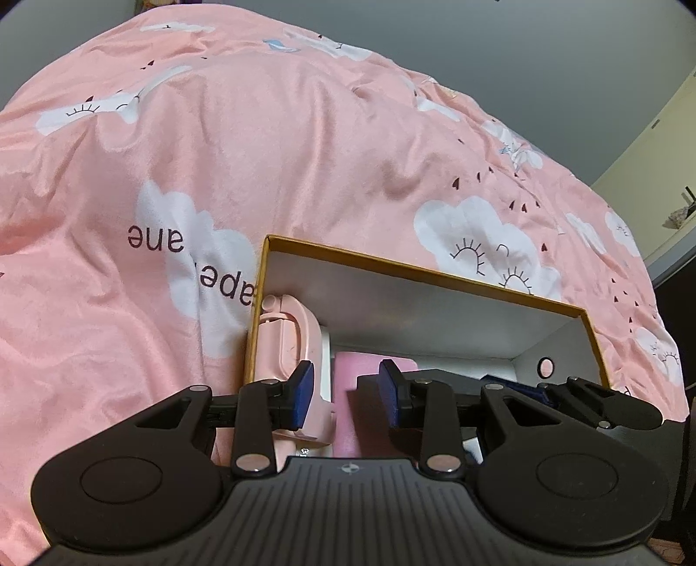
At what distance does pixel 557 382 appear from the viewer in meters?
0.28

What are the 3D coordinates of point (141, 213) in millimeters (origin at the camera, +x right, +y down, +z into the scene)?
(-148, -55, 192)

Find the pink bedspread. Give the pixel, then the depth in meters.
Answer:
[260,152], 0.257 meters

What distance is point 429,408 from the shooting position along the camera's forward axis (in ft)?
0.28

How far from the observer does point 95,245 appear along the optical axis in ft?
0.64

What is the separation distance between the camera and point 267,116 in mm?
267

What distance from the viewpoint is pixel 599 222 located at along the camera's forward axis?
74.9 cm

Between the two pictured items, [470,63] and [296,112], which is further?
[470,63]

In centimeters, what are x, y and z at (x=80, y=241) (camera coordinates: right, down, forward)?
(-21.7, -4.0, 19.3)

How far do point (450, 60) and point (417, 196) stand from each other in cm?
166.9

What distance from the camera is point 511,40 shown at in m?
1.24

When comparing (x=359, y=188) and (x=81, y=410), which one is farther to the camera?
(x=359, y=188)

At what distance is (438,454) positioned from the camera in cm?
6.3

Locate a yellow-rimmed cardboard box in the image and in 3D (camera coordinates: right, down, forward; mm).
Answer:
[411, 271], at (39, -13, 203)

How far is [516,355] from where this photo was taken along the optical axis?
33.2cm

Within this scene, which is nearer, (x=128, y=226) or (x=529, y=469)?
(x=529, y=469)

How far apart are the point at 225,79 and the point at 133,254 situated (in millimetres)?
191

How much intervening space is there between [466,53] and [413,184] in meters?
1.69

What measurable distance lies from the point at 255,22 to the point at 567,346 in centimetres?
85.8
